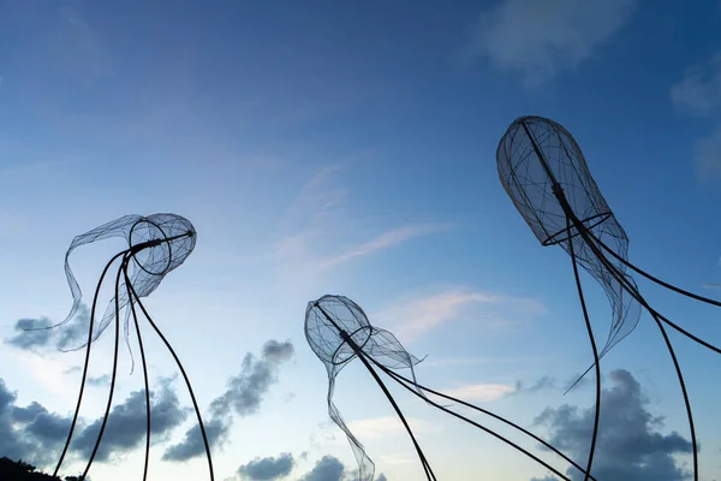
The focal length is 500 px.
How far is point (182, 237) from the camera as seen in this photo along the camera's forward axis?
13227mm

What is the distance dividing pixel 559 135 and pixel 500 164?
123cm

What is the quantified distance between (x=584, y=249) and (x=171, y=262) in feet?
32.6

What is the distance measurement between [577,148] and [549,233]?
177 cm

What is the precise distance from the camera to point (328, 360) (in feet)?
42.7

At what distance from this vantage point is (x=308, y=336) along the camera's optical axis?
43.3 feet

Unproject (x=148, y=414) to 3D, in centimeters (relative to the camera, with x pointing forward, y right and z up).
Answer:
(1262, -532, -436)

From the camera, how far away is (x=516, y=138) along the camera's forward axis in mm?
9844

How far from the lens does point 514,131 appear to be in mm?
9875

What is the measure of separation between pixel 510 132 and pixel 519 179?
3.21ft

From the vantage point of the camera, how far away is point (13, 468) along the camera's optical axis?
57.5 ft

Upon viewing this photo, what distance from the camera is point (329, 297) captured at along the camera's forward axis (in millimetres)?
13094

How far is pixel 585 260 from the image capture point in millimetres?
9461

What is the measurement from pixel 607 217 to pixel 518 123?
2446mm

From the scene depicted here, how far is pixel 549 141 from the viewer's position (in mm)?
9695

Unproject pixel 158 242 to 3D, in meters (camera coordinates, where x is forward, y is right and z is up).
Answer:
(12.91, -5.20, -0.05)

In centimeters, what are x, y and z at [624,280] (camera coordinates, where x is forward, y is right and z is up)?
(889, 466, -71)
